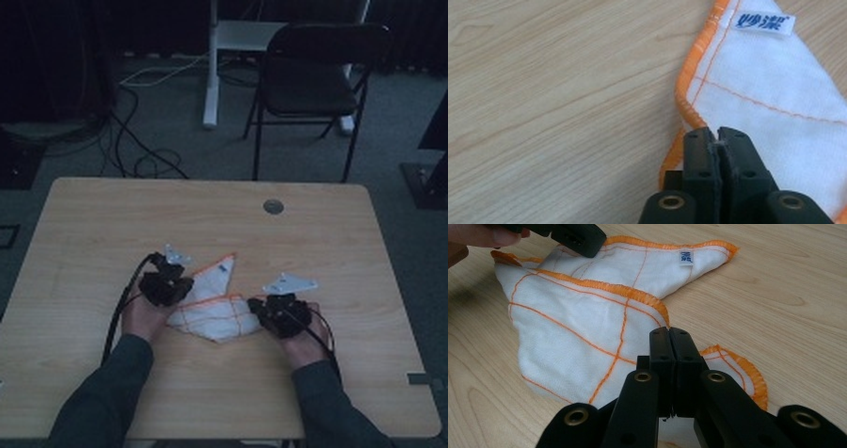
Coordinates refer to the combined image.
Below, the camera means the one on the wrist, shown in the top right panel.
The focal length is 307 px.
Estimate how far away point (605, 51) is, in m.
0.158
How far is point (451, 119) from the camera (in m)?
0.139
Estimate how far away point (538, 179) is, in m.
0.129
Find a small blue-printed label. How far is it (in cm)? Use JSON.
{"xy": [765, 21], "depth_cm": 14.8}
